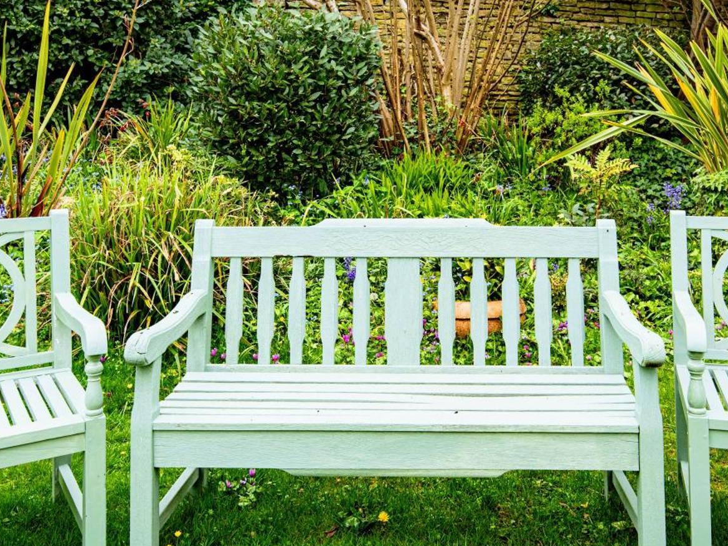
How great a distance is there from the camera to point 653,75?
415 centimetres

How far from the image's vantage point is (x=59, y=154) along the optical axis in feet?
11.7

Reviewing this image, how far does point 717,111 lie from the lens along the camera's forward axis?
395 cm

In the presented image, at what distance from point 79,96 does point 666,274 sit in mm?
4938

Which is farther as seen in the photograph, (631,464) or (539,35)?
(539,35)

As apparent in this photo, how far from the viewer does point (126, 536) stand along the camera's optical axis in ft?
7.35

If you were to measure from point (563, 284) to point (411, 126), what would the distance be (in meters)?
2.16

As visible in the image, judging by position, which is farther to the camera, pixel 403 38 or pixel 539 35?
pixel 539 35

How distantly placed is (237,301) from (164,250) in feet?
4.24

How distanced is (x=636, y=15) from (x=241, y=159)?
5.45 metres

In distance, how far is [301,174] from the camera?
4.99 m

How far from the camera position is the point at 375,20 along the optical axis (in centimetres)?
653

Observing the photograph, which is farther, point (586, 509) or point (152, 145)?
point (152, 145)

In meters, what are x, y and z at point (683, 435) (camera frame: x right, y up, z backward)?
(0.97, -0.50, -2.35)

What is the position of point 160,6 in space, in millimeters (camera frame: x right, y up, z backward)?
(-1777, 2321, -6975)

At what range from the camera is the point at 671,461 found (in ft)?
9.20

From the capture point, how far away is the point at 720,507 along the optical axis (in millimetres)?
2424

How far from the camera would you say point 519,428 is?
1.99 metres

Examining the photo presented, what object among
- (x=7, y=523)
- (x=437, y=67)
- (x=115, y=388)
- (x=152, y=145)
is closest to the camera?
(x=7, y=523)

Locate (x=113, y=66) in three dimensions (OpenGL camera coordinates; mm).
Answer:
(-2118, 1734, -6728)

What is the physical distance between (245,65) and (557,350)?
2560mm

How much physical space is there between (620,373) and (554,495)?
18.5 inches

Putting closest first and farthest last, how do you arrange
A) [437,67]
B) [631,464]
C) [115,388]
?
[631,464] < [115,388] < [437,67]
